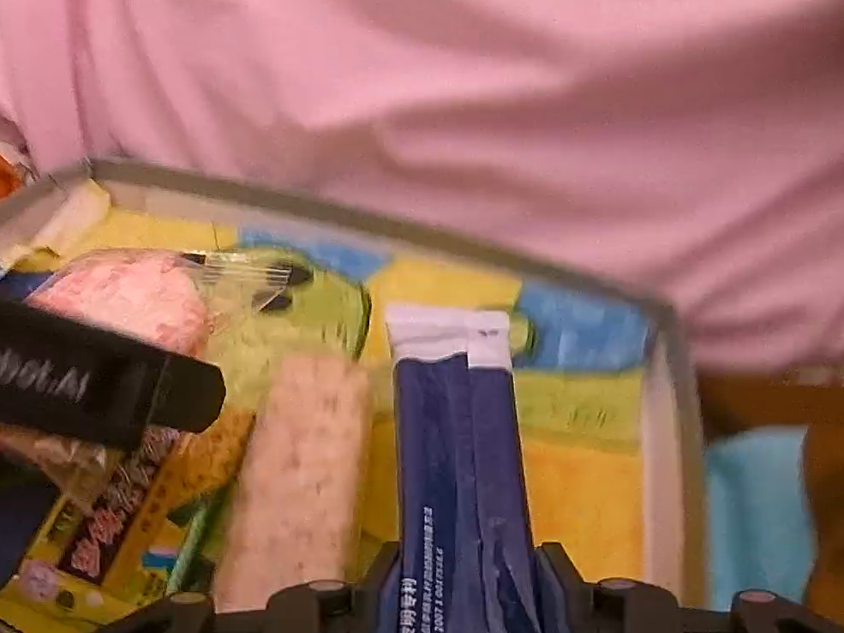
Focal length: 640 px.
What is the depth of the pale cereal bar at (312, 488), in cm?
18.4
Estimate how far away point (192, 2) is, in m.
0.273
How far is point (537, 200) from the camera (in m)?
0.305
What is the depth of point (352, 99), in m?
0.285
